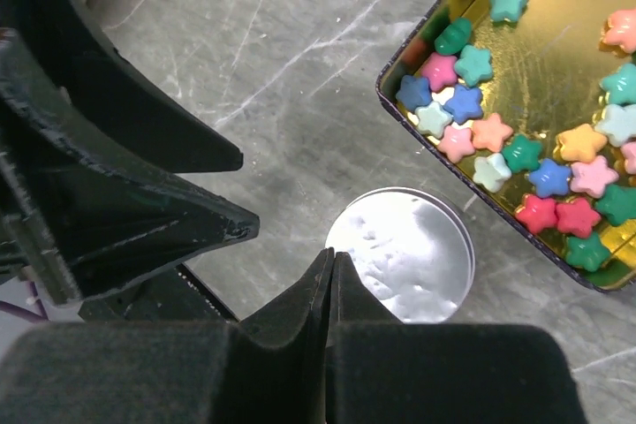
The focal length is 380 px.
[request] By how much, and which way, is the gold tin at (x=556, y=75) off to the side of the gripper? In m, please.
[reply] Around 0.132 metres right.
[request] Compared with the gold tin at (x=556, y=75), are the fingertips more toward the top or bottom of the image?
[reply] The fingertips are closer to the bottom edge than the gold tin at (x=556, y=75).
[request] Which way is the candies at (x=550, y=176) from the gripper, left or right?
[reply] Right.
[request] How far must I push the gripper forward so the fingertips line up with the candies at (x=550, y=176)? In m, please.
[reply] Something like 0.081 metres.
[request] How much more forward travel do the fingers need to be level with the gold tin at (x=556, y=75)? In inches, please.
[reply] Something like 5.1 inches.
